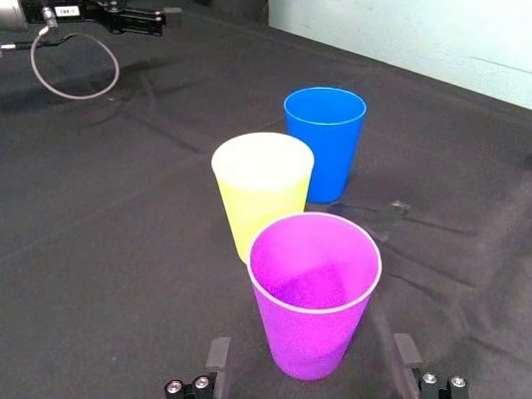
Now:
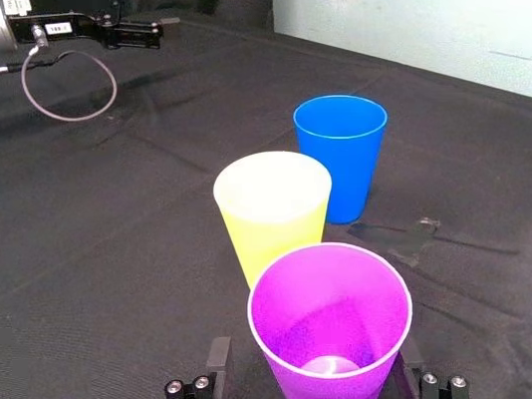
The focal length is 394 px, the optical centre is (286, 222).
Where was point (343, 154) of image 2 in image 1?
[326, 138]
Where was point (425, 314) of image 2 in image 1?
[391, 281]
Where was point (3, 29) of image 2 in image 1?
[15, 9]
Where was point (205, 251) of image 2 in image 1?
[199, 222]
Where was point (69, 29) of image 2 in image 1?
[77, 12]
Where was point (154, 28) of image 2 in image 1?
[158, 16]
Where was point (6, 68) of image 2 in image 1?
[14, 46]
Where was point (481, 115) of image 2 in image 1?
[455, 114]
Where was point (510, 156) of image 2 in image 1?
[477, 151]
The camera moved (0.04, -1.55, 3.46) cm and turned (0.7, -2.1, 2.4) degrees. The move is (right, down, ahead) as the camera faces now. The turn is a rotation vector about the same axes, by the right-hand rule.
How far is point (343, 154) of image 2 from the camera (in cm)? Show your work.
Match in image 1: (326, 138)
Lens distortion: small
Corrected for the turn = (326, 138) rotated by (-0.7, 2.1, -2.4) degrees = (337, 141)
Shift in y = 141 - 154 = -13 px
Pixels from centre = 141 - 222 = -81 px
Depth = (focal length × move down - pixels from centre × move ahead) / shift = (394 × (-1.55) - (-81) × 3.46) / (-13) = (-610.7 - (-280.26)) / (-13) = -330.44 / (-13) = 25.4 cm
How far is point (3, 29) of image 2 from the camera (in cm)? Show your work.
Match in image 1: (15, 9)
Lens distortion: small
Corrected for the turn = (15, 9) rotated by (-0.7, 2.1, -2.4) degrees = (29, 31)
Shift in x = 29 - 3 = 26 px
Pixels from centre = 29 - 286 = -257 px
Depth = (focal length × move right - pixels from centre × move ahead) / shift = (394 × 0.04 - (-257) × 3.46) / 26 = (15.76 - (-889.22)) / 26 = 904.98 / 26 = 34.8 cm
